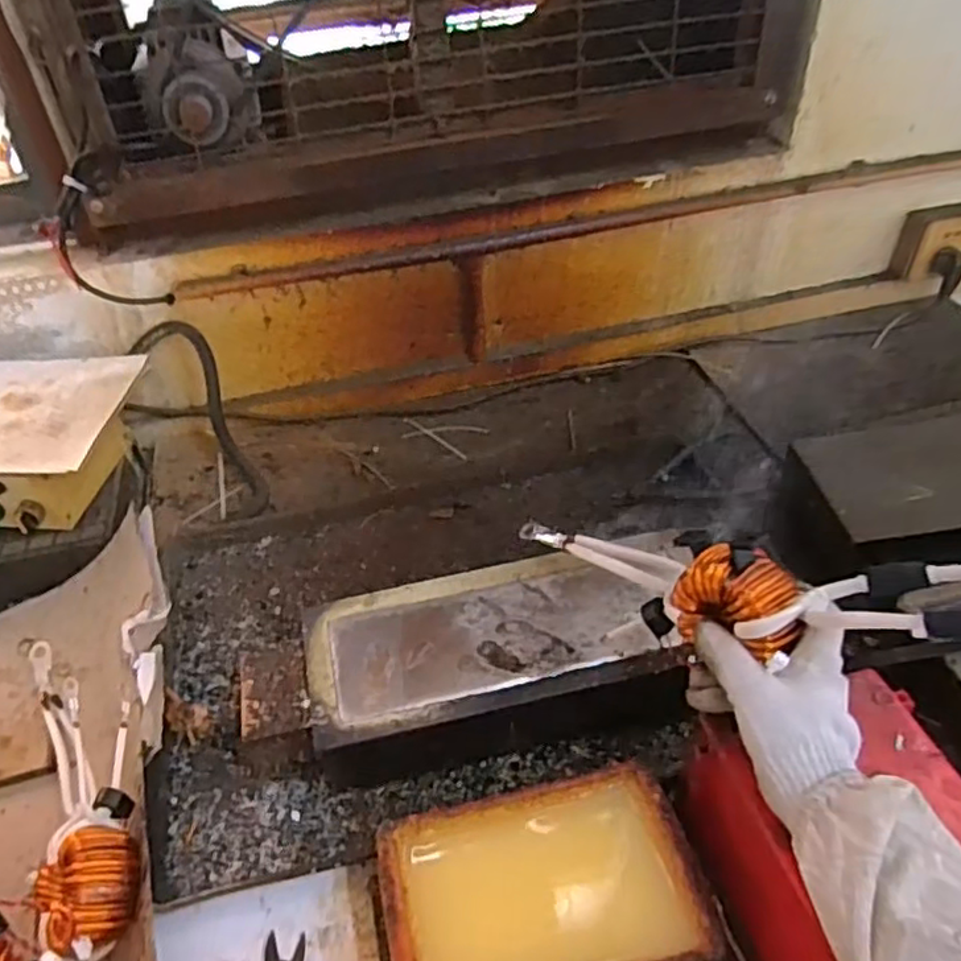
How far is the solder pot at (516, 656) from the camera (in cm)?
65.2
